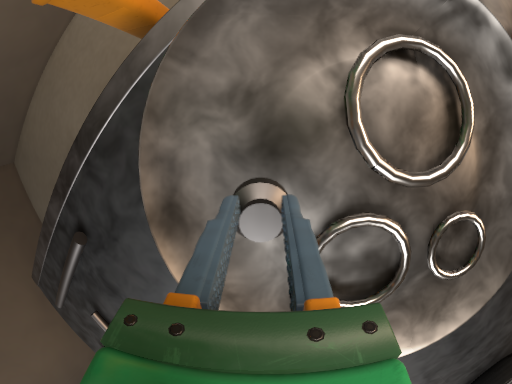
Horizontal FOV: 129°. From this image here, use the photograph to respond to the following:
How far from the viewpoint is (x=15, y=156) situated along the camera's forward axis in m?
1.453

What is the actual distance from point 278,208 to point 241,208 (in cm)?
2.8

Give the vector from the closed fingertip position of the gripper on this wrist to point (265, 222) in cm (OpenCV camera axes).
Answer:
(0.4, 1.2, -0.3)

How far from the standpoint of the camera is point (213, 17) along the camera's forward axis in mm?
160

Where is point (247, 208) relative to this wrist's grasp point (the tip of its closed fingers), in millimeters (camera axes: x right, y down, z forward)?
(-9, 2, -7)

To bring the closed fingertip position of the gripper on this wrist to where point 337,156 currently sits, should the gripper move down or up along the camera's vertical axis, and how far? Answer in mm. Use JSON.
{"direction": "up", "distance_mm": 44}

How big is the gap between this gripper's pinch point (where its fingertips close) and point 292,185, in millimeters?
67

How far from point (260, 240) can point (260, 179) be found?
0.048 m

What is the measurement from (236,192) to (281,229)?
0.154 feet

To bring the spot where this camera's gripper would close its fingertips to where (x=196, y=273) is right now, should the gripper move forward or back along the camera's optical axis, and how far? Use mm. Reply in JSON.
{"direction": "back", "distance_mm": 81}

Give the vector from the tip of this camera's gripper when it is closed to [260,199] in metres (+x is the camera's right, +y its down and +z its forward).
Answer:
(0.000, -0.004, -0.001)

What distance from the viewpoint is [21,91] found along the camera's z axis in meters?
1.041

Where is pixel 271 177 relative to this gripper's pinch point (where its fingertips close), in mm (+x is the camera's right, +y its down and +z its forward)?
(12, -24, 58)

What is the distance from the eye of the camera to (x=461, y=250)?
0.200 metres

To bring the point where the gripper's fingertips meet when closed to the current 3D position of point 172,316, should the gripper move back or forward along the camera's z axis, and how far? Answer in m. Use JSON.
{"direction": "back", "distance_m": 0.113}

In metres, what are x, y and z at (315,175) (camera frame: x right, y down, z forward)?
(0.058, -0.016, 0.217)

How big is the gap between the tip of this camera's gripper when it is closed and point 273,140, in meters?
0.078

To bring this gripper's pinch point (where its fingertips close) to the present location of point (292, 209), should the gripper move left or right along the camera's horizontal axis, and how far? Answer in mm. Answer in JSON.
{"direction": "right", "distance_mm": 19}

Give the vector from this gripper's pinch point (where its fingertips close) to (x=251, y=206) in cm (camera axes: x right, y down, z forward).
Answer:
(-0.7, 0.0, -0.7)

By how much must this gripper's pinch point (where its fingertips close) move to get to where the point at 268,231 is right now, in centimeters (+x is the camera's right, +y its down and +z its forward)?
(0.6, 1.9, -0.1)
